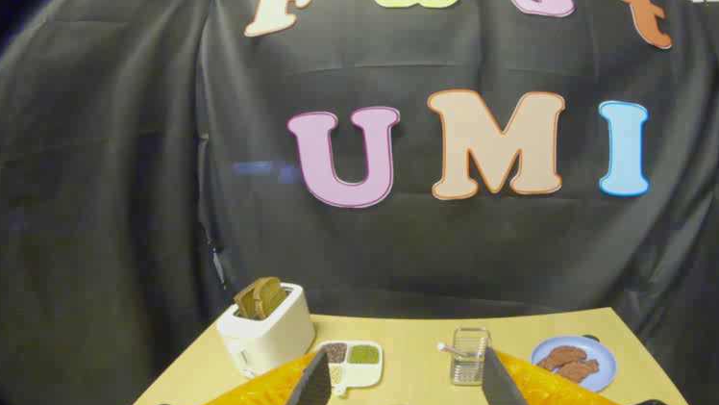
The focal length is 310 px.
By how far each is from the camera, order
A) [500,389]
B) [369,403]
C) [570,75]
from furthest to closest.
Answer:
[570,75] > [369,403] > [500,389]

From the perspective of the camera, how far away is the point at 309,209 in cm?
87.0

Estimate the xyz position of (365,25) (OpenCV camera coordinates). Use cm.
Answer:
(-0.9, -54.6, 72.2)

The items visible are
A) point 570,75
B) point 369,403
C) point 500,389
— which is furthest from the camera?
point 570,75

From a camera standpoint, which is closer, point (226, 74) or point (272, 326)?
point (272, 326)

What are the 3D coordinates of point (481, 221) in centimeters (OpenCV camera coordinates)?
(31.1, 5.3, 76.7)

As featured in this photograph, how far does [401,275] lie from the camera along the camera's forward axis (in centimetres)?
84.8

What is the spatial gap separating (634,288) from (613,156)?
1.567ft

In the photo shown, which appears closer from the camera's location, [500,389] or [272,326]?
[500,389]

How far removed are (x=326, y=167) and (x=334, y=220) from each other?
0.166 m

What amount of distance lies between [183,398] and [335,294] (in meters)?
0.572

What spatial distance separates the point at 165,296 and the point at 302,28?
0.974 meters

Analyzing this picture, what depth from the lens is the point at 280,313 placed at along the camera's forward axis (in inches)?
22.21

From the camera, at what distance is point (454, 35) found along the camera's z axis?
0.673 meters

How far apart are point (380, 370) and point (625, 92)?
1020 mm

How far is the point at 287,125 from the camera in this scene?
2.723ft

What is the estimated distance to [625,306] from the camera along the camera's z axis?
657 millimetres

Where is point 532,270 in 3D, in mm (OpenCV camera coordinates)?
(468, 209, 749)

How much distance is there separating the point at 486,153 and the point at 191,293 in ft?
3.206

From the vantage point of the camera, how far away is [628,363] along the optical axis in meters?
0.398

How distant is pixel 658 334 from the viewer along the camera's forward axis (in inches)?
23.69

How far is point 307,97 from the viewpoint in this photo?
80.1 centimetres

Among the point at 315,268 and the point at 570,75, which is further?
the point at 315,268
